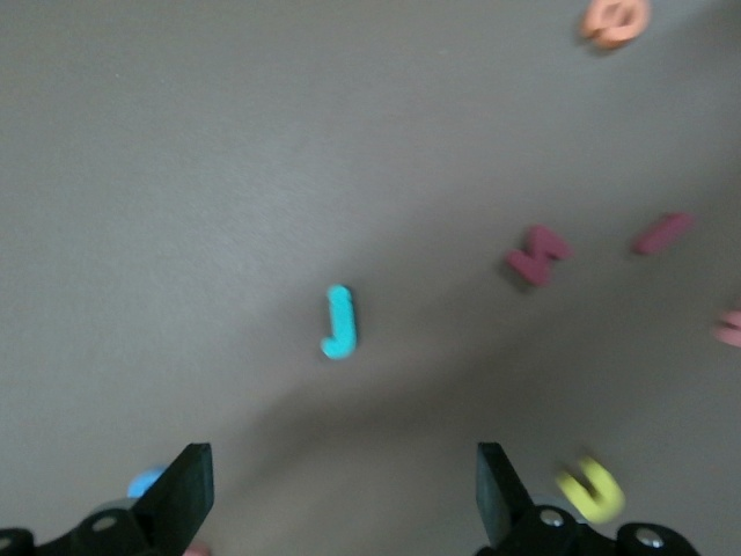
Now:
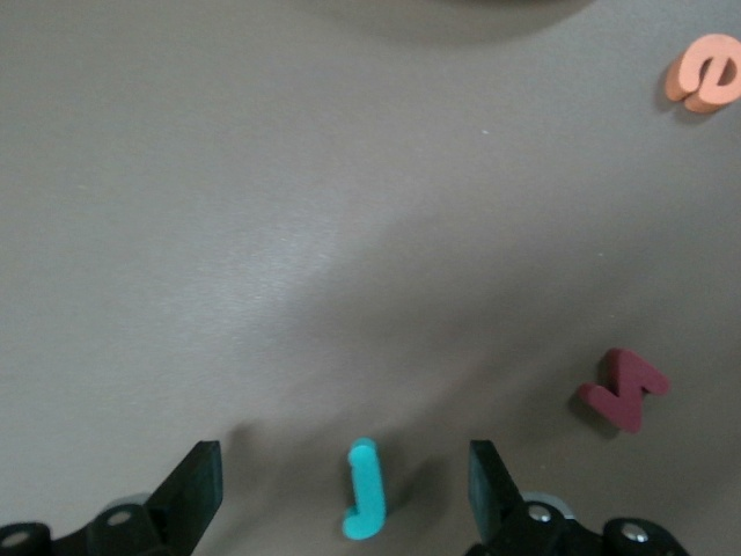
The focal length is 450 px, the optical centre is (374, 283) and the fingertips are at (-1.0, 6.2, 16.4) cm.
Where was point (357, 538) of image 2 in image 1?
[335, 357]
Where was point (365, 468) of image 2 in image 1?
[340, 305]
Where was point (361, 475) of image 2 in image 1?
[338, 310]
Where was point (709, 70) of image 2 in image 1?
[615, 13]
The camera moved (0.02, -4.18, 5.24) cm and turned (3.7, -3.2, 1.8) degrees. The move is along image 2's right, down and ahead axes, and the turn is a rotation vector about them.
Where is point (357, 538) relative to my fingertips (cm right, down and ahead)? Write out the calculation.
Match in image 1: (335, 357)
Lens distortion: small
Without the rotation = (335, 357) rotated by (-3.7, 3.2, -1.8) degrees = (363, 388)
Disparity in y = 388 - 538 = -150 px
Pixels from centre = 388 - 283 = 105 px
Depth = (focal length × move down - pixels from centre × move ahead) / disparity = (450 × (-4.18) - 105 × 5.24) / (-150) = (-1881 - 550.2) / (-150) = -2431.2 / (-150) = 16.2 cm
Right of the camera = (x - centre x) × depth / focal length = (357 - 374) × 16.2 / 450 = -0.6 cm
Down from the camera = (y - centre y) × depth / focal length = (538 - 283) × 16.2 / 450 = 9.2 cm
From the fingertips = (right, down, depth) - fingertips = (-0.6, 9.2, 16.2) - (-1.0, 6.2, 16.4) = (0.4, 3.0, -0.2) cm
Is that point where the fingertips would close? no
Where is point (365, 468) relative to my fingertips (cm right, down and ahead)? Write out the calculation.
Match in image 1: (340, 305)
Lens distortion: small
Without the rotation = (340, 305) rotated by (-3.7, 3.2, -1.8) degrees = (366, 335)
Disparity in y = 335 - 468 = -133 px
Pixels from centre = 335 - 283 = 52 px
Depth = (focal length × move down - pixels from centre × move ahead) / disparity = (450 × (-4.18) - 52 × 5.24) / (-133) = (-1881 - 272.48) / (-133) = -2153.48 / (-133) = 16.2 cm
Right of the camera = (x - centre x) × depth / focal length = (365 - 374) × 16.2 / 450 = -0.3 cm
Down from the camera = (y - centre y) × depth / focal length = (468 - 283) × 16.2 / 450 = 6.7 cm
From the fingertips = (right, down, depth) - fingertips = (-0.3, 6.7, 16.2) - (-1.0, 6.2, 16.4) = (0.7, 0.5, -0.2) cm
Is that point where the fingertips would close? yes
